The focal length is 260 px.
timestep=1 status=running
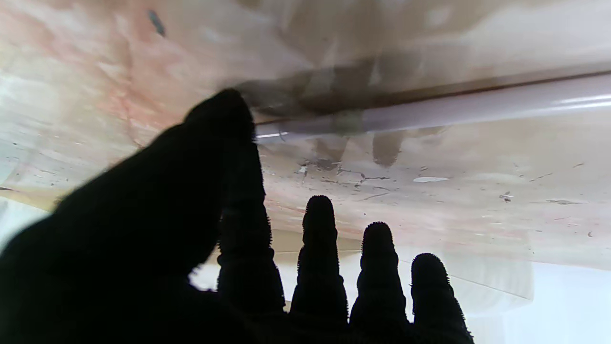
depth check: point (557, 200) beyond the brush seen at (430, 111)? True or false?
true
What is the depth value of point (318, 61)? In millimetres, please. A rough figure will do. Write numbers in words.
seventy millimetres
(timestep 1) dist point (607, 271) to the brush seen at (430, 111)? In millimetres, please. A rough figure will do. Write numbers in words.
five hundred eighteen millimetres
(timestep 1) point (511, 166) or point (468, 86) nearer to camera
point (468, 86)
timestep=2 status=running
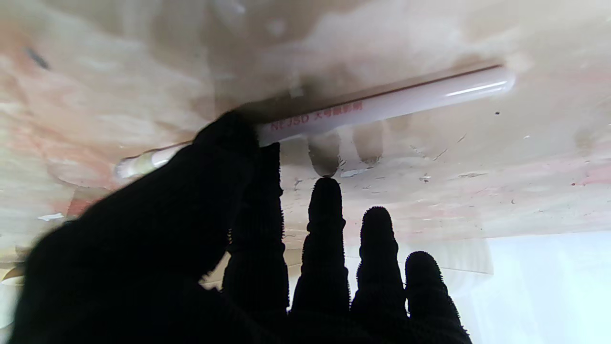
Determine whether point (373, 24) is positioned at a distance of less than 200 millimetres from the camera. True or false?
true
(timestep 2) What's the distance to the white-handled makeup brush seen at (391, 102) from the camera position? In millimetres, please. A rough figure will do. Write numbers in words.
eighty-six millimetres
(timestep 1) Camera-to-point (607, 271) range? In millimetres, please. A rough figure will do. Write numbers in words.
three hundred sixty-nine millimetres
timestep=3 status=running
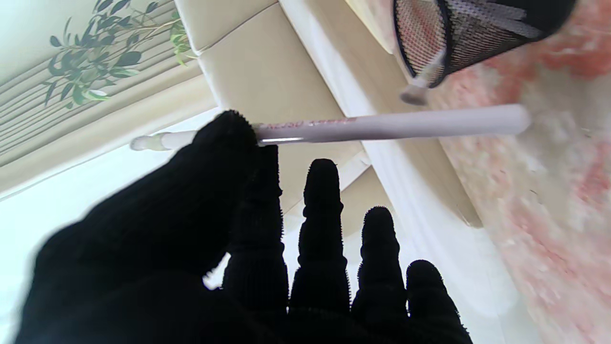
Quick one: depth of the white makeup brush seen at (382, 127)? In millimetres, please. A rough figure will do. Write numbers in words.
one hundred eight millimetres
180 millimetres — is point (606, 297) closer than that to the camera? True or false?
false
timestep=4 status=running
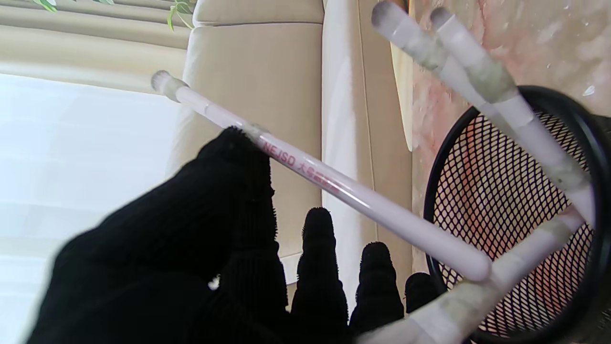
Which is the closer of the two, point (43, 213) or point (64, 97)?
point (43, 213)
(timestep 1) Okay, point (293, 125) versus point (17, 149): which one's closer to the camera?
point (293, 125)
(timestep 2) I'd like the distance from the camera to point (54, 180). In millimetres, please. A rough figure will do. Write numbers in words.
one hundred fifty-six millimetres
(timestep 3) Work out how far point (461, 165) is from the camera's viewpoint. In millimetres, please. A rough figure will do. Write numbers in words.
four hundred thirty-one millimetres
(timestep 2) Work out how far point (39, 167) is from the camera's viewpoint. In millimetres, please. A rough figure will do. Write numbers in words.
one hundred thirty-eight millimetres
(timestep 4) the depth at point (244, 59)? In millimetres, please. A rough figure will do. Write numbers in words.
four hundred thirty-five millimetres
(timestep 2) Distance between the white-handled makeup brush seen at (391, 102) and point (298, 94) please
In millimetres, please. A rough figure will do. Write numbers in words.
thirty-one millimetres
